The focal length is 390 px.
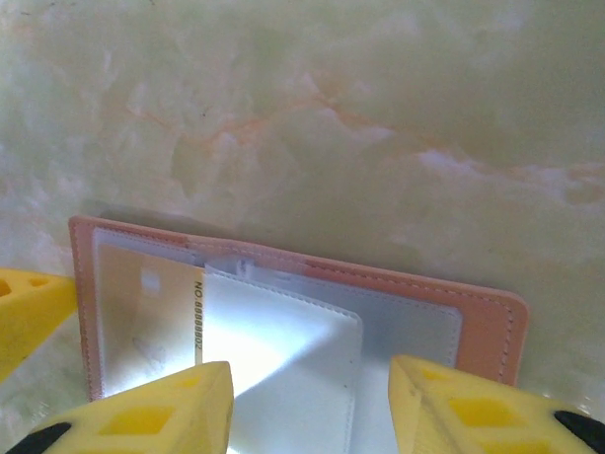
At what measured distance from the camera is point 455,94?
94 millimetres

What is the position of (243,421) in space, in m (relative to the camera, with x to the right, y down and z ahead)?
(-0.020, 0.067, 0.131)

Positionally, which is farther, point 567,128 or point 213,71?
point 213,71

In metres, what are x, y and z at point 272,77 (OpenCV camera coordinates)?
(-0.009, -0.044, 0.114)

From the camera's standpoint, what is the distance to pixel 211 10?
0.389 feet

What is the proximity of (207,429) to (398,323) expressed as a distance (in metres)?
0.056

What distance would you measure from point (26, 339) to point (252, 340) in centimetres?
9.9

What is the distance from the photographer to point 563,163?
8.7 centimetres

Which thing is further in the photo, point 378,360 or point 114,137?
point 114,137

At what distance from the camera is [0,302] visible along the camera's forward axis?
0.138 metres

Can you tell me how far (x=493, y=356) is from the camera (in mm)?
99

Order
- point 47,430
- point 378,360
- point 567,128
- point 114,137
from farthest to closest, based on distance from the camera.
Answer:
point 114,137, point 378,360, point 567,128, point 47,430

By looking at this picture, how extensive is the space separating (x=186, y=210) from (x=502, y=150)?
0.100 meters

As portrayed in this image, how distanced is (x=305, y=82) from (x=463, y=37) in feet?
0.139

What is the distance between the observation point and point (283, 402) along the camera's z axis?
122mm

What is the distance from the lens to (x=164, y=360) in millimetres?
144

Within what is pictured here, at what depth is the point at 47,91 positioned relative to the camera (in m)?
0.156

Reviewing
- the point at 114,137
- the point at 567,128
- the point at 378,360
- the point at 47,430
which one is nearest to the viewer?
the point at 47,430

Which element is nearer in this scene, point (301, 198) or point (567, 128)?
point (567, 128)

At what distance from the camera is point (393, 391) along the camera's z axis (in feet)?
0.290

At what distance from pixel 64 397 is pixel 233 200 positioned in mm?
146

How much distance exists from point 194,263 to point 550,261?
4.04 inches

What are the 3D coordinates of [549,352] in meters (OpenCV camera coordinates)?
(0.061, 0.031, 0.095)
